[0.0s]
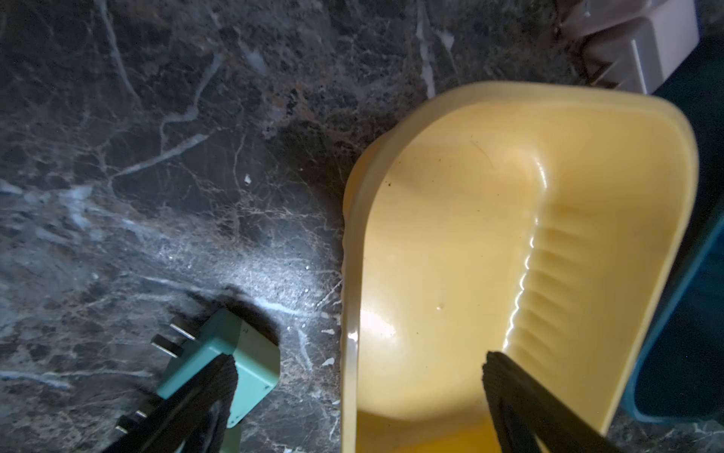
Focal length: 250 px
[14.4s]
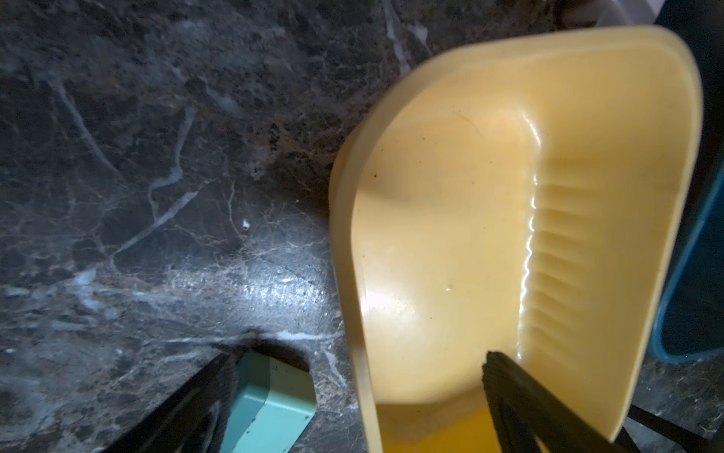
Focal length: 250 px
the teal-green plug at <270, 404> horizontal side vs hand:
left
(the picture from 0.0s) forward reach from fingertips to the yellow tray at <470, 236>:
3.3 in
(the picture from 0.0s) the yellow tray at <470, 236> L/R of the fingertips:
right
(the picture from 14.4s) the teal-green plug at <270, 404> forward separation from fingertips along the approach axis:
0.5 in
